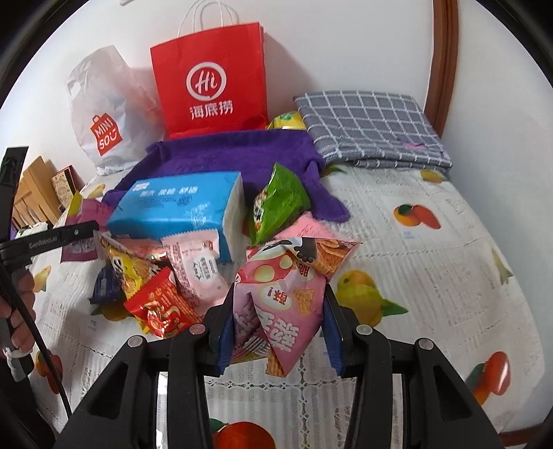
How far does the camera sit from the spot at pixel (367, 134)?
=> Around 37.3 centimeters.
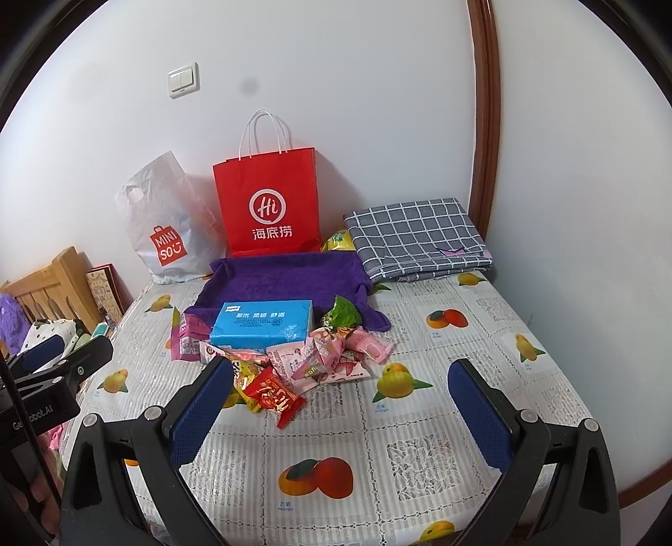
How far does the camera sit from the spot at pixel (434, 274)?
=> Around 55.2 centimeters.
